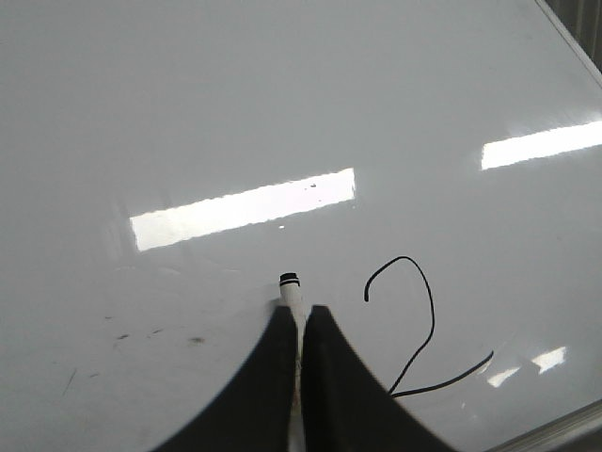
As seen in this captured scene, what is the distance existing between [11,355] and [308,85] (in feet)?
1.12

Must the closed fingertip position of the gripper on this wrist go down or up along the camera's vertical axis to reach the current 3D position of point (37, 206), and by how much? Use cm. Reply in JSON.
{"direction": "up", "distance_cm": 3.3}

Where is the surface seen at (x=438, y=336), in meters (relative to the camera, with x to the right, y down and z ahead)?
(0.114, 0.107, 0.388)

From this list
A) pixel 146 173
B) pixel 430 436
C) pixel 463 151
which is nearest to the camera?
pixel 430 436

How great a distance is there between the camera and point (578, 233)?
49.0 centimetres

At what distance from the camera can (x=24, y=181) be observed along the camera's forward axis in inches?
13.99

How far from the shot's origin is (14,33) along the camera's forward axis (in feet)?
1.34

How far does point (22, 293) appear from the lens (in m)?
0.32

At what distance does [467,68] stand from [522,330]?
1.027 feet

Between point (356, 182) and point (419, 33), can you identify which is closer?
point (356, 182)

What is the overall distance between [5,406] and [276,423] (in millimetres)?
298

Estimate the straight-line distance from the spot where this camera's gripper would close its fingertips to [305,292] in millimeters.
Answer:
261

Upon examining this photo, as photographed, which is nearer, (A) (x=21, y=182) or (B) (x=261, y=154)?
(A) (x=21, y=182)

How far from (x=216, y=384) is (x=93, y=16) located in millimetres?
352

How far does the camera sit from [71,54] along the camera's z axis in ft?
1.37

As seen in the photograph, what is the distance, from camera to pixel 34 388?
296 millimetres

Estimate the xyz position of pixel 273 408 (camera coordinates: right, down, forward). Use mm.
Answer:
(-4, 30, 71)

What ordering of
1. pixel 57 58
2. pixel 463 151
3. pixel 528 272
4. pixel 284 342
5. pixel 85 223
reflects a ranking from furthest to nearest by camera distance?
1. pixel 463 151
2. pixel 528 272
3. pixel 57 58
4. pixel 85 223
5. pixel 284 342

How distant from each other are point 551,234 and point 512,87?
0.642 ft

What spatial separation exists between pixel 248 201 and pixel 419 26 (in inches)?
13.31

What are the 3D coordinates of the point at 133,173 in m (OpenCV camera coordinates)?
(-0.138, -0.028, 0.382)

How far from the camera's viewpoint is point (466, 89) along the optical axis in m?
0.54

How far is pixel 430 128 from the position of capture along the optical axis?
1.636 ft

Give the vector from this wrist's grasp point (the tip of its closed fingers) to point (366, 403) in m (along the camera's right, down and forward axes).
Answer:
(0.011, -0.002, -0.042)

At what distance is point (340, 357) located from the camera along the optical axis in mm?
88

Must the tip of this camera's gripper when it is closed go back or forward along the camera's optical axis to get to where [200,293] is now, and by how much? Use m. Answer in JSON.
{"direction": "forward", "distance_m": 0.236}

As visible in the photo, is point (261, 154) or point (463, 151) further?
point (463, 151)
